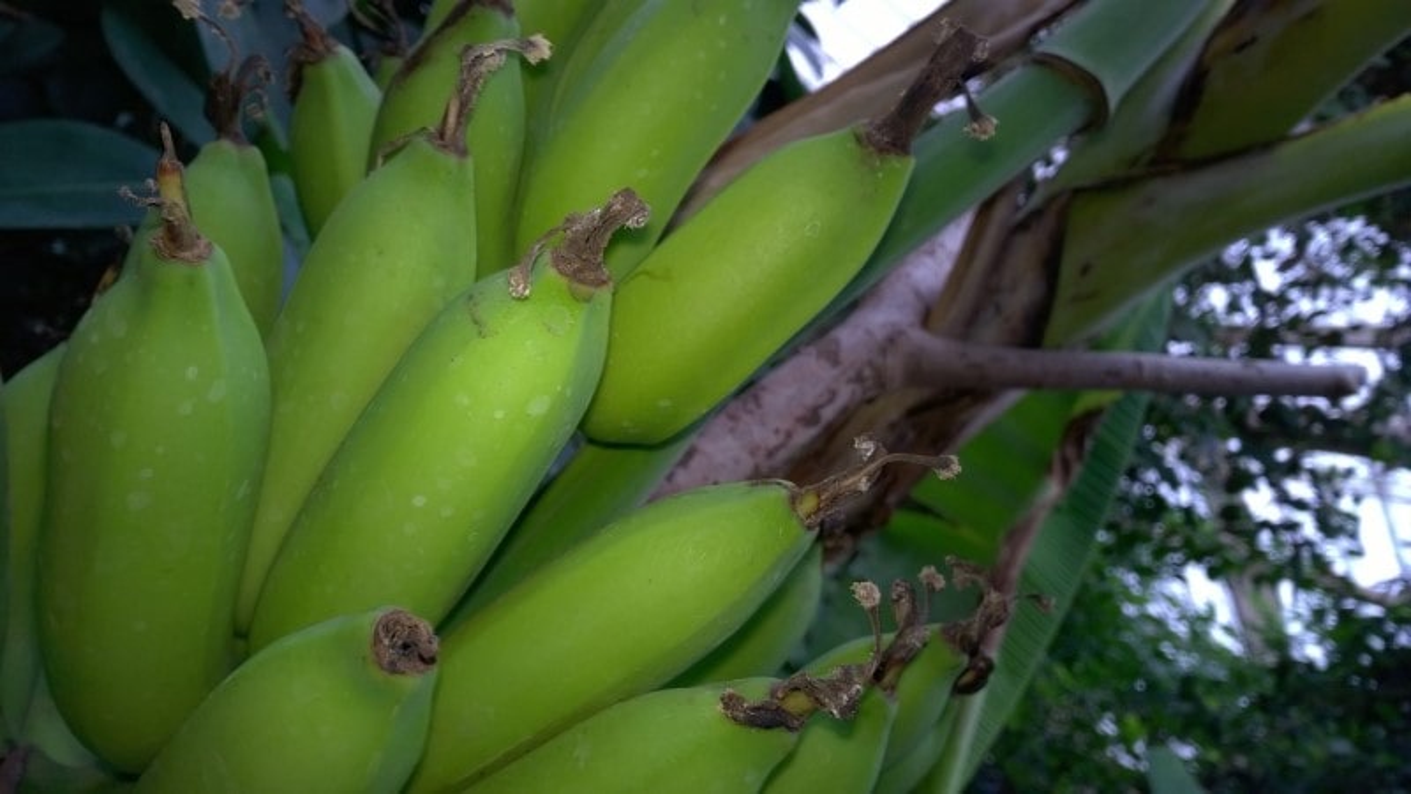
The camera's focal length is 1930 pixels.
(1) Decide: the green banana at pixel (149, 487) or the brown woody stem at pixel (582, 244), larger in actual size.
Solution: Going with the green banana.
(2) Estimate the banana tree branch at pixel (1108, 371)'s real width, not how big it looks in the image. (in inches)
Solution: It's about 0.4 inches across.
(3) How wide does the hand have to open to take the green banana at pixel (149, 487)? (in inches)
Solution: About 1.7 inches across.
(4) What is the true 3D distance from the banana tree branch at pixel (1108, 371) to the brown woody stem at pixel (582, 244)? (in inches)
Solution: About 10.3 inches, straight-line.
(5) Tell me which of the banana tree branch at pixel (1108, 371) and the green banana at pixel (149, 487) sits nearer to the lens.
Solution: The green banana is the nearer one.
